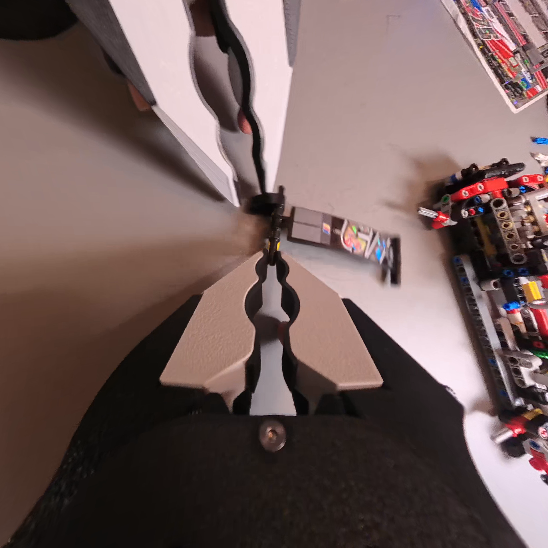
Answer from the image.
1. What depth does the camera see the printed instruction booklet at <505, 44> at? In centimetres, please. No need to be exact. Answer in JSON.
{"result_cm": 24}
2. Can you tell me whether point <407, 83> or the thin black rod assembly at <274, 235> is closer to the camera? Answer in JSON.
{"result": "thin black rod assembly at <274, 235>"}
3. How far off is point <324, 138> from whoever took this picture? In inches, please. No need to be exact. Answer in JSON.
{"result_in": 7}
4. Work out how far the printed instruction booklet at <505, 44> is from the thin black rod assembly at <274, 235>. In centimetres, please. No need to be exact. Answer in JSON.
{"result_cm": 34}
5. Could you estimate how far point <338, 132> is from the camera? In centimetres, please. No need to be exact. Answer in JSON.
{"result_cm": 19}
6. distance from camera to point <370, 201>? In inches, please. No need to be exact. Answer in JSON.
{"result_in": 7}
